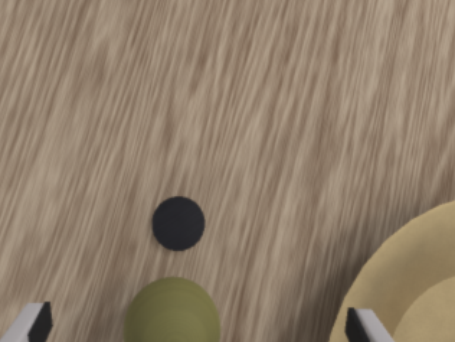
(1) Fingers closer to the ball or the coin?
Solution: My pick is the ball.
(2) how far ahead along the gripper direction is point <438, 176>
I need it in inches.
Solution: It's 3 inches.
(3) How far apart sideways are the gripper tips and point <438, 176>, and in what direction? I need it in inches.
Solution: It comes to 5 inches right.
